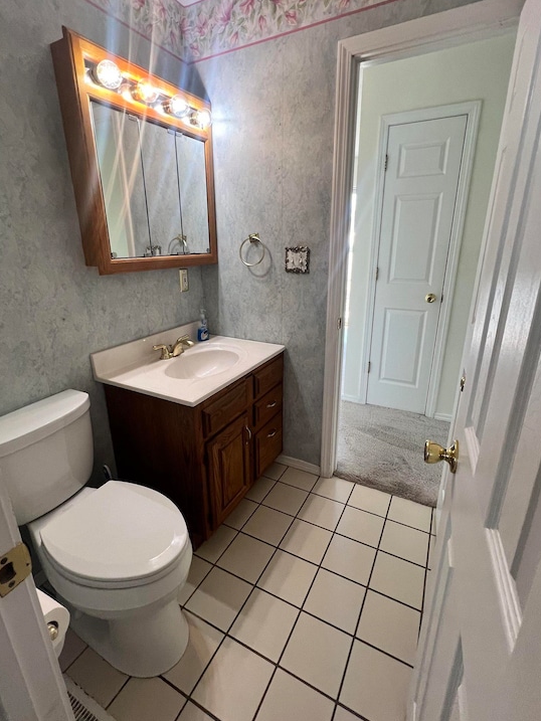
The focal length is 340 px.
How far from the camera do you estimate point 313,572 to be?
1529mm

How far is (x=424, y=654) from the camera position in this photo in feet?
2.99

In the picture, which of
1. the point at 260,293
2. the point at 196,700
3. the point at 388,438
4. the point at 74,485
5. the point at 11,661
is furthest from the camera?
the point at 388,438

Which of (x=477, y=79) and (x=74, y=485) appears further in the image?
(x=477, y=79)

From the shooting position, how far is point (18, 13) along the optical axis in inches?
42.3

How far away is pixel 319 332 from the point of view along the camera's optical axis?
181 centimetres

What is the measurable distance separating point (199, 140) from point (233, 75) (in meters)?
0.34

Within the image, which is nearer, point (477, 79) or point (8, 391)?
point (8, 391)

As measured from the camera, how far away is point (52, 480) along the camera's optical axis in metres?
1.25

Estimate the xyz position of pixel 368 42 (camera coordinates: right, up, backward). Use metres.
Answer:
(0.40, 1.29, -1.34)

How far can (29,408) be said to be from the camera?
1.29m

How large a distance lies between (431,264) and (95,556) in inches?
97.1

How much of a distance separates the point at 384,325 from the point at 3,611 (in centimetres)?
260

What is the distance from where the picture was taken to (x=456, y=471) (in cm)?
77

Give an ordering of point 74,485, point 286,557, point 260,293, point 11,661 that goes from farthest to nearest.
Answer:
point 260,293
point 286,557
point 74,485
point 11,661

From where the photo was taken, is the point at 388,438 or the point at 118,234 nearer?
the point at 118,234

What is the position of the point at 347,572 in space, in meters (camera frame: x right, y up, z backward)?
(0.33, -0.92, -1.53)

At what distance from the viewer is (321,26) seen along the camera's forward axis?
1.40 metres

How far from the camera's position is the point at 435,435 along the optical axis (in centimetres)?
248

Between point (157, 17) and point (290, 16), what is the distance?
2.03ft

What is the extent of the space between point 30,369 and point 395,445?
2.16m

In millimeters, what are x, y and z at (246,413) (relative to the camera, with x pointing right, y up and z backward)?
(-118, -256, -1692)

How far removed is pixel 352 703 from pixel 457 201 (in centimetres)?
256
